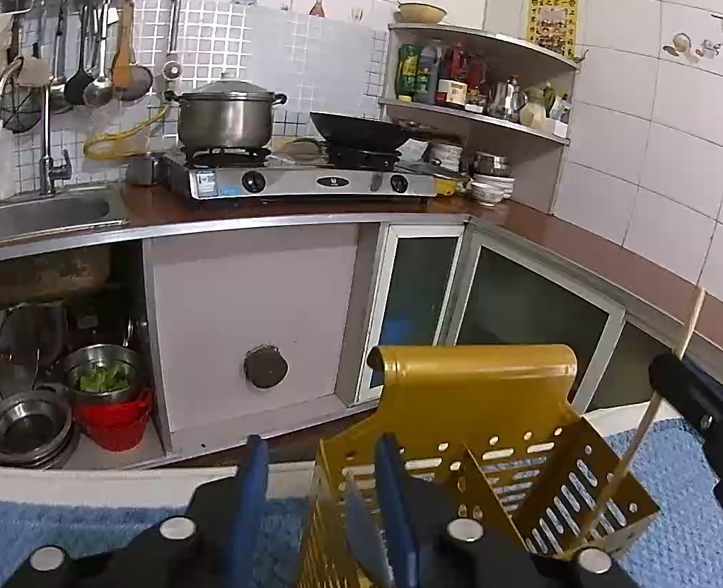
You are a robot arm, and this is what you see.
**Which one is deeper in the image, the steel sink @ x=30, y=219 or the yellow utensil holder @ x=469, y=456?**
the steel sink

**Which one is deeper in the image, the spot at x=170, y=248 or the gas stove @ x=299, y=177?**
the gas stove @ x=299, y=177

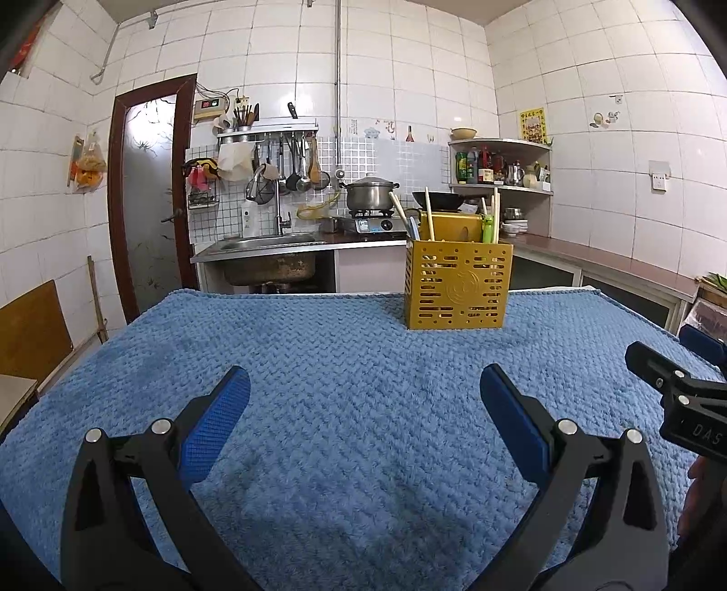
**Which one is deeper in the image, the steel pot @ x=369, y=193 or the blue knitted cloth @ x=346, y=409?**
the steel pot

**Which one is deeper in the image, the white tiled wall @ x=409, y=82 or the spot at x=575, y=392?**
the white tiled wall @ x=409, y=82

